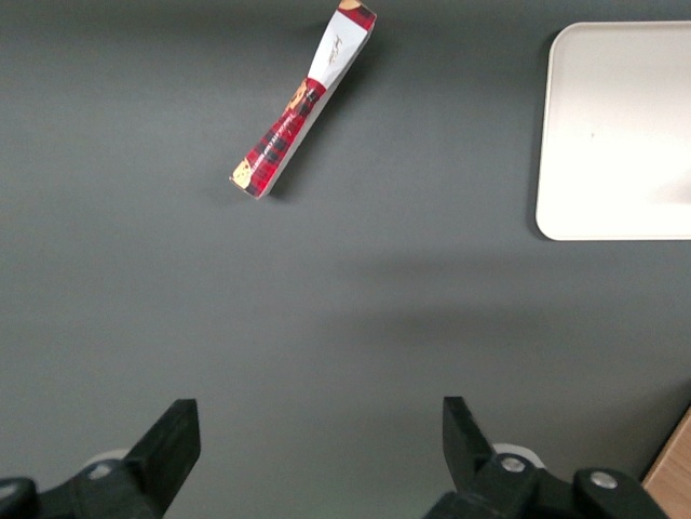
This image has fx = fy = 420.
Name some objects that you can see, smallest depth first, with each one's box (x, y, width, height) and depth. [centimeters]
1. red plaid cookie box: [230, 0, 146, 199]; 43.5 cm
2. white plastic tray: [537, 22, 154, 218]; 54.6 cm

